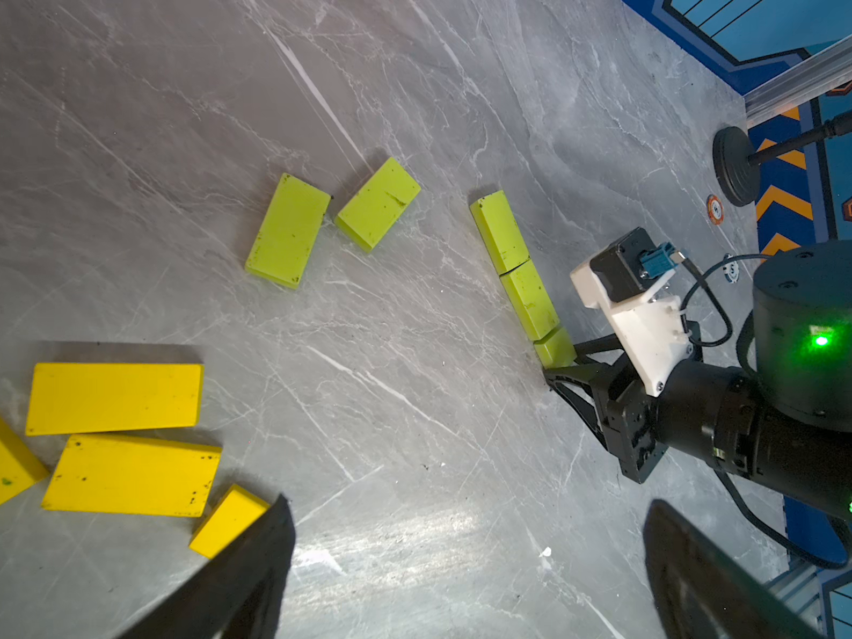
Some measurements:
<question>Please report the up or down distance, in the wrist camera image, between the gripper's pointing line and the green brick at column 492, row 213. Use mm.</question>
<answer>Nudge it 25 millimeters up.</answer>
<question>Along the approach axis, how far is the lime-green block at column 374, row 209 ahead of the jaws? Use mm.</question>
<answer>I'd say 188 millimeters.</answer>
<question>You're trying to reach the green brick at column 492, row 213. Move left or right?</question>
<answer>From what I can see, right.</answer>
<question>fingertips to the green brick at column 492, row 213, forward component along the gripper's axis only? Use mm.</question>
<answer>Roughly 238 millimeters ahead of the tips.</answer>
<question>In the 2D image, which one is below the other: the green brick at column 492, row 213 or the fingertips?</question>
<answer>In the 2D image, the fingertips are below the green brick at column 492, row 213.</answer>
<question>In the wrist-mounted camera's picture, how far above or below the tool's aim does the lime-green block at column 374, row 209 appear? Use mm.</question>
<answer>Nudge it 38 millimeters up.</answer>
